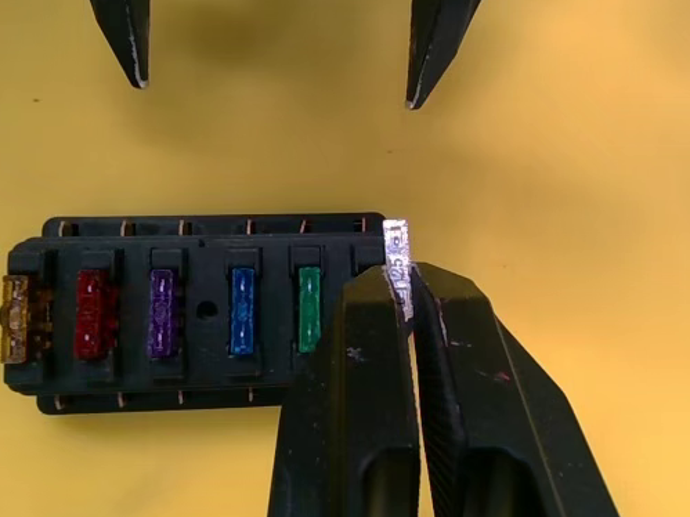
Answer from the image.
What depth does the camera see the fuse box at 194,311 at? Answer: 5.1 inches
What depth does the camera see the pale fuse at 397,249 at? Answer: 4.2 inches
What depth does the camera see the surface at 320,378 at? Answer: 2.8 inches
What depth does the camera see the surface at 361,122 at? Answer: 6.3 inches
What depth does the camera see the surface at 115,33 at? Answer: 4.4 inches
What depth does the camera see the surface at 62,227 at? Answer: 5.4 inches
